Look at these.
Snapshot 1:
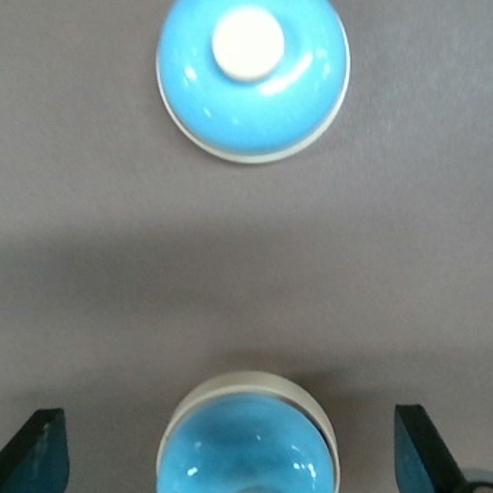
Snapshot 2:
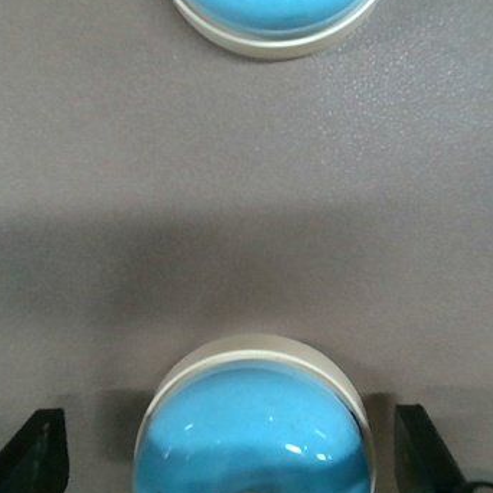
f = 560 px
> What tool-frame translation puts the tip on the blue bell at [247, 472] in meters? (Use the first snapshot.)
right: 0.005 meters, down: 0.016 meters, back: 0.002 meters
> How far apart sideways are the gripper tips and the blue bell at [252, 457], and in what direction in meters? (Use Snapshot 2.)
right: 0.007 meters
